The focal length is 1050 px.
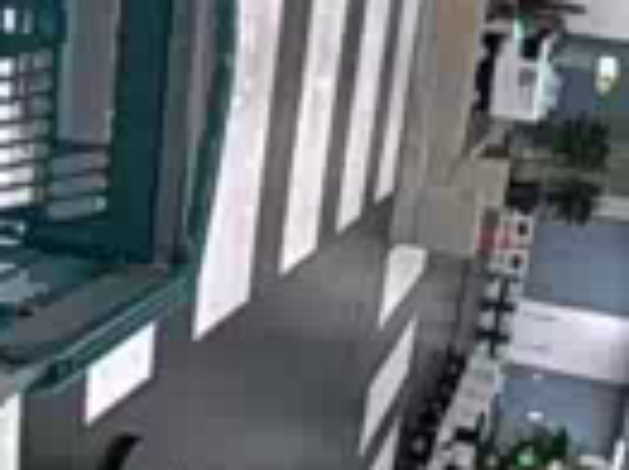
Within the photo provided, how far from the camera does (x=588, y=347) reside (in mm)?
13871

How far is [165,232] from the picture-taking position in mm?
421

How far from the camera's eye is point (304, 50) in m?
3.969

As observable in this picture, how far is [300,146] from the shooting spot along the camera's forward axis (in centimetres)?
411.3

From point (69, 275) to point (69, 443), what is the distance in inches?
87.69

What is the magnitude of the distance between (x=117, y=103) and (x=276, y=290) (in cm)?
378.1

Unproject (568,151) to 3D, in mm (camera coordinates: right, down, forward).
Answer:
(3336, -1086, 13629)

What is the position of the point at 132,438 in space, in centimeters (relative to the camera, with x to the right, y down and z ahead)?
(-50.5, 57.1, 288.6)

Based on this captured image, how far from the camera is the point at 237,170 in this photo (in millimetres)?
3412

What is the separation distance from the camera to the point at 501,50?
879.1 centimetres

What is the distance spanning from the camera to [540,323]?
45.954ft

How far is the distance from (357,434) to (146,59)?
6.627m

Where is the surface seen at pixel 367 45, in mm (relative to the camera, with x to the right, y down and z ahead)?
(256, -896, 5013)

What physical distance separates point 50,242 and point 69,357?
0.113m

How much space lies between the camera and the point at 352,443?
6782mm

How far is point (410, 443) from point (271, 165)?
654.4cm

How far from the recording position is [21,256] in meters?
0.434
